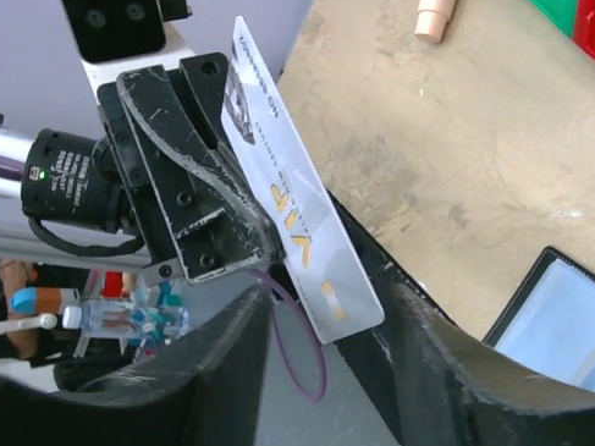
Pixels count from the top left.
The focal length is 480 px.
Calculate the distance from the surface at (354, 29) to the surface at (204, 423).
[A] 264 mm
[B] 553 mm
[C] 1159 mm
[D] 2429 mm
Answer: B
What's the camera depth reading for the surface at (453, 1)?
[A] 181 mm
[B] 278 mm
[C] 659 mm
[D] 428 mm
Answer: D
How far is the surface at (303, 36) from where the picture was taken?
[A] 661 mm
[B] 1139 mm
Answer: A
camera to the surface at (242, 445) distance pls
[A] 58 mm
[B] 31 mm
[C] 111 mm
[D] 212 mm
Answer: C
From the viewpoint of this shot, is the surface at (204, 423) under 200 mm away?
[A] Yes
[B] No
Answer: A
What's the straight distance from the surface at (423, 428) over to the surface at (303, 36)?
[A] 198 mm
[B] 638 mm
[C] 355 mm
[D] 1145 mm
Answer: B
